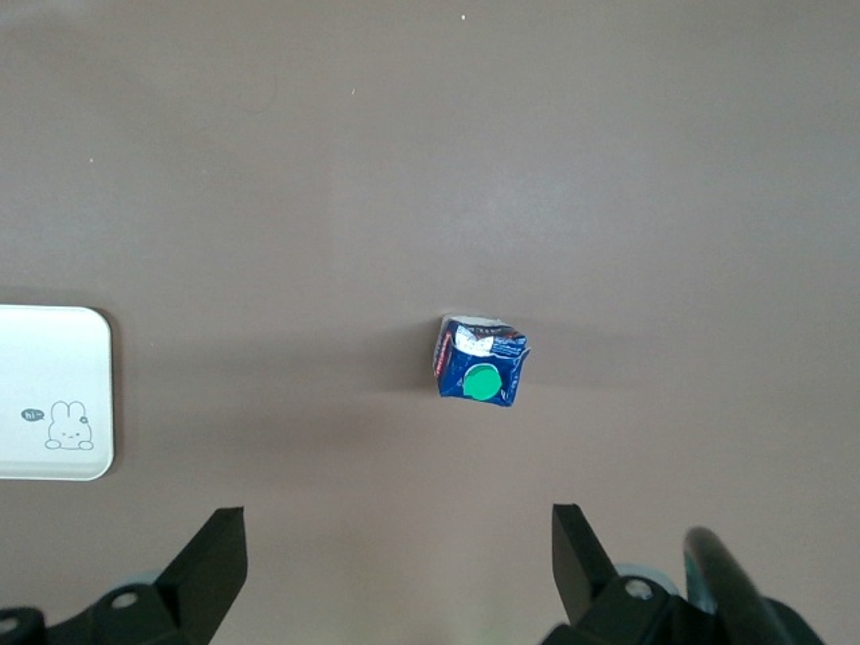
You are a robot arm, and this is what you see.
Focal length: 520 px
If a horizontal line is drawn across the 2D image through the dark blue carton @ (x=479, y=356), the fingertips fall below it.
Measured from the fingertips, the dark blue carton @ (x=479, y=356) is 11.3 inches away.
